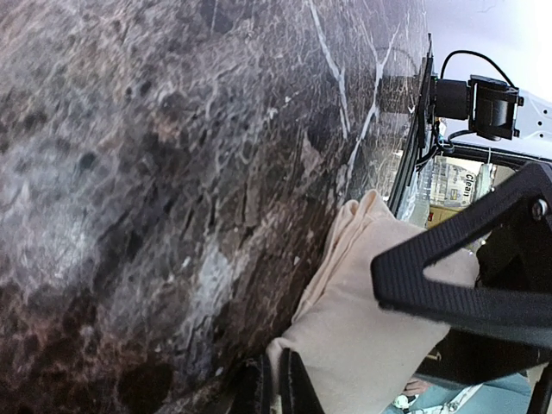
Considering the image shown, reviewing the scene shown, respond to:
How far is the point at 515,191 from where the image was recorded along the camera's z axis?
7.7cm

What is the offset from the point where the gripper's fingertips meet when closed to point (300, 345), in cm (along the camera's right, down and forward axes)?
(0.9, -0.5, 0.5)

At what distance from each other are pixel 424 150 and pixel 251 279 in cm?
40.7

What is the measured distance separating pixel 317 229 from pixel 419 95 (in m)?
0.32

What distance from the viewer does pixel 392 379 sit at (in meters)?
0.09

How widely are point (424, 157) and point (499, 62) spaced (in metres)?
0.33

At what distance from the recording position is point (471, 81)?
1.094ft

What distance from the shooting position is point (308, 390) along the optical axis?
0.07 m

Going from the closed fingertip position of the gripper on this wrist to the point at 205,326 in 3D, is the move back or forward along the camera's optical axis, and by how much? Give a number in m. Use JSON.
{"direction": "back", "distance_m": 0.024}

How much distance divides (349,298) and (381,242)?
0.03 meters

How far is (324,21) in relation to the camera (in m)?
0.09

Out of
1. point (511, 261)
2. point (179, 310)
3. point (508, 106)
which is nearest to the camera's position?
point (179, 310)

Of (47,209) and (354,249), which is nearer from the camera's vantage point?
(47,209)

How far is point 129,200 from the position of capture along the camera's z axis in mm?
47

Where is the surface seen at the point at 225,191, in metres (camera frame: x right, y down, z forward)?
(-0.010, -0.004, 0.067)

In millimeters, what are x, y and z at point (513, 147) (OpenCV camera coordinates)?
(626, -157, 565)

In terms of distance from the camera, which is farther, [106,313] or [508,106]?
[508,106]

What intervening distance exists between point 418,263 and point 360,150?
3.24 inches

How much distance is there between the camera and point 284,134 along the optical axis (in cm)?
8.3

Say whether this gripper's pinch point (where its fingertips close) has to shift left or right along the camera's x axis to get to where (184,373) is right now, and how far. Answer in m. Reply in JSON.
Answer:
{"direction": "left", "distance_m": 0.024}

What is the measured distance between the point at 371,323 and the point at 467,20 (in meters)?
0.64

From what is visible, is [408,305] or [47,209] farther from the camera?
[408,305]

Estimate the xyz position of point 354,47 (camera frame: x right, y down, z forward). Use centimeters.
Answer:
(3.9, -7.4, 11.9)

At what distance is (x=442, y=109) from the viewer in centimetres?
37.6

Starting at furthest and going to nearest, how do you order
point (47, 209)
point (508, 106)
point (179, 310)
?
1. point (508, 106)
2. point (179, 310)
3. point (47, 209)

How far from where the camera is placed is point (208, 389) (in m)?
0.07

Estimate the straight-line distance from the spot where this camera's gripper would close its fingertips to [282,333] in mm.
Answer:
16
